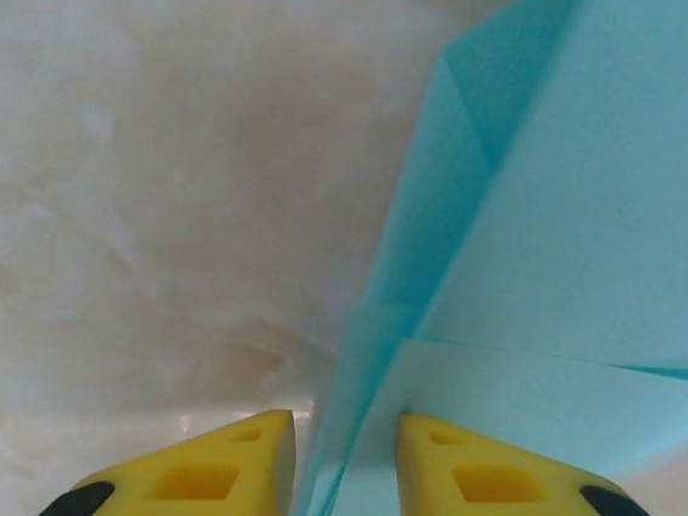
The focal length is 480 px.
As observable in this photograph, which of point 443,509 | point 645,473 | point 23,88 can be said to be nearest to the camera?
point 443,509

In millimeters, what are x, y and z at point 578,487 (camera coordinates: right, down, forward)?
(32, 31, 64)

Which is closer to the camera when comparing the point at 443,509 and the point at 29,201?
the point at 443,509

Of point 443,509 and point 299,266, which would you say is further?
point 299,266

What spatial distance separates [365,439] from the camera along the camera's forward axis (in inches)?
4.23

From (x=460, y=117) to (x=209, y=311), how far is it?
6.5 centimetres

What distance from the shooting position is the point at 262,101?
9.2 centimetres

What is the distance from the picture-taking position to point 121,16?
87 mm

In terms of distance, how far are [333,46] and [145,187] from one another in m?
0.045

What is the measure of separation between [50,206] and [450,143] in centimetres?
8.0

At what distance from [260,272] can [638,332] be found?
85 mm

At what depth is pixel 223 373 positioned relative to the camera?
10.4cm

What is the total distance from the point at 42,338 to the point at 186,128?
53 mm

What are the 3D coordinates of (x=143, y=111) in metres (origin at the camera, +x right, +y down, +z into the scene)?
(-0.038, -0.028, 0.091)

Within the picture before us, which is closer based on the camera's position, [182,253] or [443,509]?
[443,509]

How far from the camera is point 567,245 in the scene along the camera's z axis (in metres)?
0.102

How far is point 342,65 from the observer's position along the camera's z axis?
92 mm

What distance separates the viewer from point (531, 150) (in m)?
0.098

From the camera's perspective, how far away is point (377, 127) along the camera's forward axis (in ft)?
0.311

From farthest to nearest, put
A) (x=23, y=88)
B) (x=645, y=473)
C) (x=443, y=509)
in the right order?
(x=645, y=473) > (x=23, y=88) > (x=443, y=509)

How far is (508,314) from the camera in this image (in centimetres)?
10.4

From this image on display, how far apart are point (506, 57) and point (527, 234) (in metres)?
0.036

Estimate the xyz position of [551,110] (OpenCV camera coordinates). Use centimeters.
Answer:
(4.2, -3.0, 9.6)
